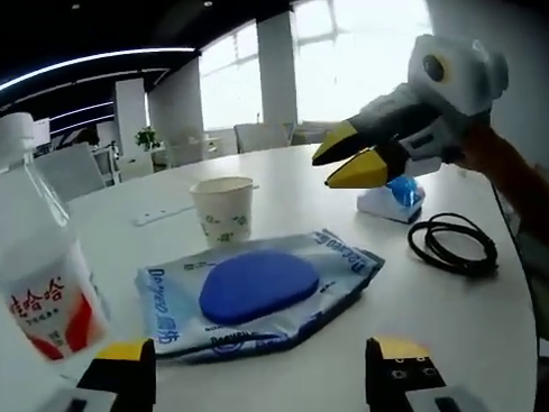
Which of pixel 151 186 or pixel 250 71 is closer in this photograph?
pixel 151 186

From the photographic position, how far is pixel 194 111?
4.530m

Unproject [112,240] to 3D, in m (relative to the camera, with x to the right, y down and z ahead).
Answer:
(-0.271, 0.052, 0.330)

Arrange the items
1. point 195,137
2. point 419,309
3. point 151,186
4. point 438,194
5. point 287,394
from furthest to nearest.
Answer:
point 195,137
point 151,186
point 438,194
point 419,309
point 287,394

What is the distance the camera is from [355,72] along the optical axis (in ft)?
7.361

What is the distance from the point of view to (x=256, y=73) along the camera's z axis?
3262 mm

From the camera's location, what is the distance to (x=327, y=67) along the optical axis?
2.473 metres

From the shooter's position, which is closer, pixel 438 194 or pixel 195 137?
pixel 438 194

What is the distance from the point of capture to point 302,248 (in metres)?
0.249

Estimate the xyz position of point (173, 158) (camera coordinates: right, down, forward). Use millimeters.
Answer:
(-1183, -579, 2604)

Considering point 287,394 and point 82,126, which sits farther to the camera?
point 82,126

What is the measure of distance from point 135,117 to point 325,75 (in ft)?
14.659

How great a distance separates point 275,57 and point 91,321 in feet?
11.485

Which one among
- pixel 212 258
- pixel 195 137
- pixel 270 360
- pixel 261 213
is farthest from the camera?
pixel 195 137

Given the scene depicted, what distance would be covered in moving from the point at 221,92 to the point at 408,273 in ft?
14.597

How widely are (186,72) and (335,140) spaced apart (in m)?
5.506

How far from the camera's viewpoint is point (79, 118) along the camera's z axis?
4.079 metres

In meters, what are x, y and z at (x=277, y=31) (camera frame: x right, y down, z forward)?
(0.071, -2.446, 2.671)

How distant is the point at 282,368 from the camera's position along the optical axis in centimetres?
13.2

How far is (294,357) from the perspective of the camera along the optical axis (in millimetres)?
141

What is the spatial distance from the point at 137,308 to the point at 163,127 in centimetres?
631.2

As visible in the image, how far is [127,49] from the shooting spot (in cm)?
281.7

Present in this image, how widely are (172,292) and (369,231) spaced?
0.265 meters
